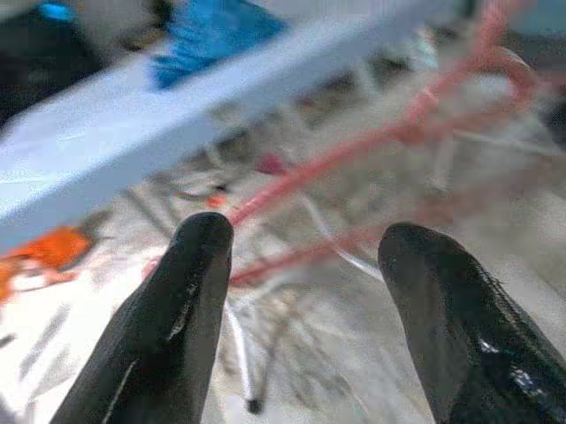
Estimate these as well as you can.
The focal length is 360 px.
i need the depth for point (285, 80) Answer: 0.440 m.
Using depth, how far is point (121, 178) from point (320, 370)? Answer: 0.723 m.
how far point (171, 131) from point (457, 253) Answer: 0.387 m.
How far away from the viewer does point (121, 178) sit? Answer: 0.410 m.
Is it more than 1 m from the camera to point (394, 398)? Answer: No.
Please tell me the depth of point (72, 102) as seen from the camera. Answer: 0.815 m.
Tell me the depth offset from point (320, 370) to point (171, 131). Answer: -0.503 m.
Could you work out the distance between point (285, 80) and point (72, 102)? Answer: 0.619 m.
